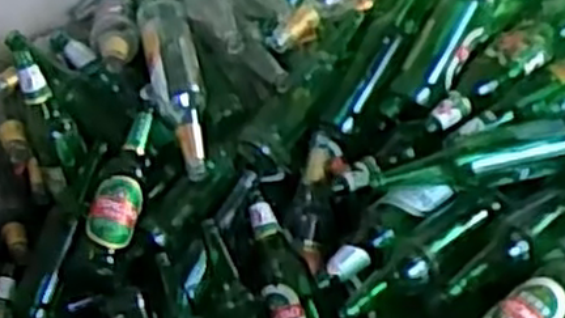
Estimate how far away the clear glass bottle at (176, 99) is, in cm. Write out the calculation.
Opposite edges: (159, 0), (194, 180)
Physical size ≈ 25.5 cm
Size in the image = √((194 - 159)² + (180 - 0)²) = 183 px
Focal length ≈ 940 px
Distance = focal length × physical size / size in the image = 940 × 25.5 / 183 = 131.0 cm
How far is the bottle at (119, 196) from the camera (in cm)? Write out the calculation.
Opposite edges: (148, 102), (97, 265)
Physical size ≈ 22.0 cm
Size in the image = √((148 - 97)² + (265 - 102)²) = 171 px
Distance = focal length × physical size / size in the image = 940 × 22.0 / 171 = 120.9 cm
